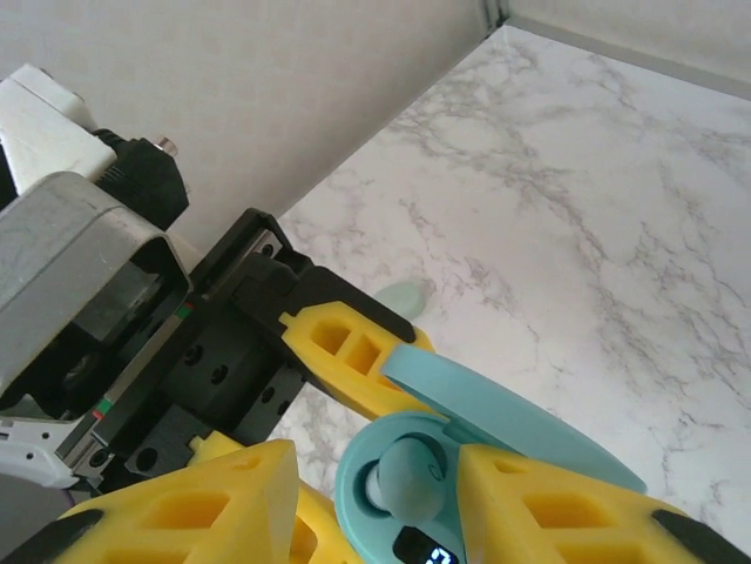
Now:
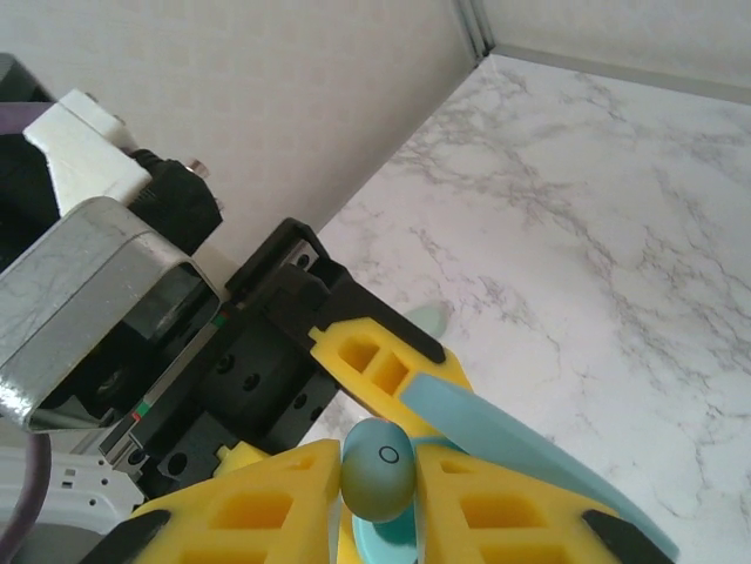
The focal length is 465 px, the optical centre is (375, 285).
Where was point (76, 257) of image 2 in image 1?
moved
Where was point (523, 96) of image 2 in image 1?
[533, 73]
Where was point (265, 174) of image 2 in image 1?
[254, 128]
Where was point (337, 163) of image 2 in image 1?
[331, 125]
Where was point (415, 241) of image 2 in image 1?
[404, 214]
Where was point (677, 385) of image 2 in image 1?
[653, 389]
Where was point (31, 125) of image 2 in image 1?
out of view
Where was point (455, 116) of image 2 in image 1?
[460, 87]
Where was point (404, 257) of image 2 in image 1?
[390, 230]
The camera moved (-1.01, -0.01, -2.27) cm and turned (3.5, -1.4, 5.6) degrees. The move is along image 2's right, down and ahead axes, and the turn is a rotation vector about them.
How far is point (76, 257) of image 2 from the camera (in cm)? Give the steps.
In image 1: it moved, so can't triangulate
Depth by eye ≈ 8.5 cm
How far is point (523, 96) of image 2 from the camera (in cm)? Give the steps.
In image 1: (533, 73)
Lens distortion: small
Corrected for the turn = (533, 73) rotated by (-3.5, 1.4, -5.6) degrees = (522, 90)
Disparity in y = 90 - 96 = -6 px, too small to triangulate
Depth by eye ≈ 68.3 cm
